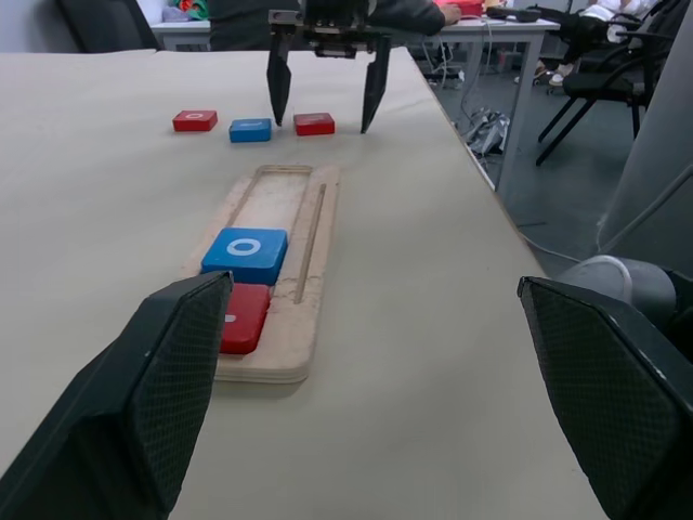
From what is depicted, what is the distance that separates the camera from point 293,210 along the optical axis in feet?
0.71

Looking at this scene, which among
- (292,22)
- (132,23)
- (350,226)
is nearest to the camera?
(350,226)

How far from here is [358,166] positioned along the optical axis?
0.915 ft

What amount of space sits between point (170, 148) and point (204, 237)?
6.05 inches

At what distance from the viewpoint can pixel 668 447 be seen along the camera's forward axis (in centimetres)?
5.7

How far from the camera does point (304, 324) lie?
0.14 metres

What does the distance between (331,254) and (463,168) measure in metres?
0.13

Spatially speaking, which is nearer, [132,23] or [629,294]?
[629,294]

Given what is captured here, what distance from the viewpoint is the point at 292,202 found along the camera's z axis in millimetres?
226

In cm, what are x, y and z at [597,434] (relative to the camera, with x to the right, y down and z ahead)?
(4.3, 2.8, 7.2)

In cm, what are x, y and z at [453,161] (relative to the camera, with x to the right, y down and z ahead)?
(7.3, -7.0, 28.6)

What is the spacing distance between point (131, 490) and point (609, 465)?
0.241ft

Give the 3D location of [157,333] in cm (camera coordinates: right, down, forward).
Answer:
(-2.9, 1.0, 6.6)

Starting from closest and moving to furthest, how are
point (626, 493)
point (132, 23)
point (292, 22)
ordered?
point (626, 493), point (292, 22), point (132, 23)

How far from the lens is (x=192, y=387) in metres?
0.08

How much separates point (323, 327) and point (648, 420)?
10.7 cm

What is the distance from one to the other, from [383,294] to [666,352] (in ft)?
0.36

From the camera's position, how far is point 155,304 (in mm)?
73

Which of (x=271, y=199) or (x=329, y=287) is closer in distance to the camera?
(x=329, y=287)

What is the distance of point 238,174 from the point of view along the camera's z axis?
268 mm

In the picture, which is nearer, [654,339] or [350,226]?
[654,339]

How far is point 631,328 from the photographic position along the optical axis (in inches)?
2.69
